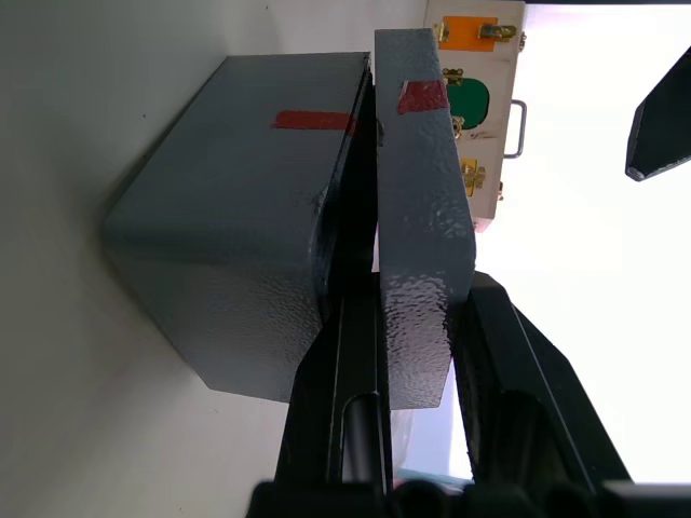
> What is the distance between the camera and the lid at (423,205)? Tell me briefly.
Around 74 millimeters.
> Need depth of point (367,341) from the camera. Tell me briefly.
72 millimeters or so.
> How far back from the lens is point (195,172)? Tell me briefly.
84 millimeters from the camera.
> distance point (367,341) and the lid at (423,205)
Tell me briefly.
roughly 26 millimeters
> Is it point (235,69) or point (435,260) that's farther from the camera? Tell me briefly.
Point (235,69), I'd say.
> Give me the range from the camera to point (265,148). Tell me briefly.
91 millimeters, roughly.
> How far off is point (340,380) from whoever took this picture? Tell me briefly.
That's 65 millimeters.
